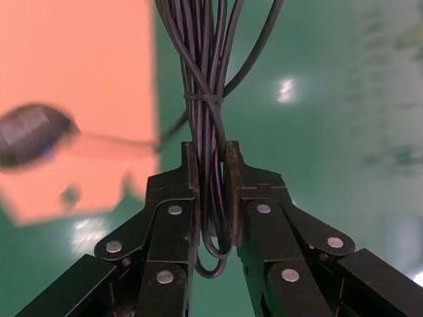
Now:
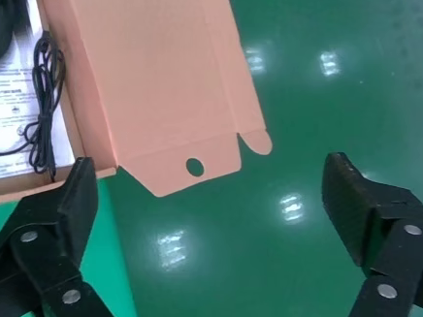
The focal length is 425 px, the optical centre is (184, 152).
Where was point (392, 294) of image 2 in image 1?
on the gripper
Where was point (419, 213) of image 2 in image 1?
on the gripper
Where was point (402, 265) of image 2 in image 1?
on the gripper
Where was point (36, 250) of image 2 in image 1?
on the gripper
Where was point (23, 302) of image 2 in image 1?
on the gripper
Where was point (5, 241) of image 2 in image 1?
on the gripper
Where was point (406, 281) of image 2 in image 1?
on the gripper
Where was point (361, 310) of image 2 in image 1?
on the gripper
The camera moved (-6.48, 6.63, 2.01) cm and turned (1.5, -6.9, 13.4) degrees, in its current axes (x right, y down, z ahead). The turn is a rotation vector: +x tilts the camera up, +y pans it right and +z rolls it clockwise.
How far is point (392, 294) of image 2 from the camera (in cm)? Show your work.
Match in image 1: it moves with the camera, so can't triangulate
Estimated depth ≈ 8.3 cm
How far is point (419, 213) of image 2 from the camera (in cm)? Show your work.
Match in image 1: it moves with the camera, so can't triangulate
Estimated depth ≈ 11.4 cm
